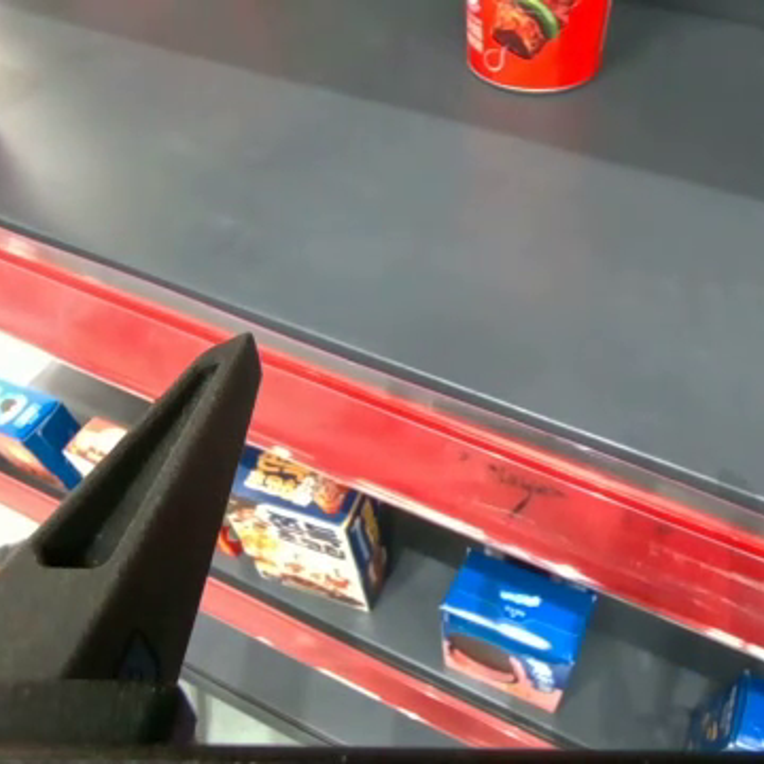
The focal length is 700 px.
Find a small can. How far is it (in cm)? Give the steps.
Pixel: (533, 39)
Edges: (467, 46), (601, 46)
Apparent size = 601 - 467 = 134 px
Physical size ≈ 6.0 cm
Distance = focal length * physical size / apparent size = 700 * 6.0 / 134 = 31.3 cm
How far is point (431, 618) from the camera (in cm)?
55.9
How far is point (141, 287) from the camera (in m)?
0.234
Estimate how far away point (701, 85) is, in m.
0.310
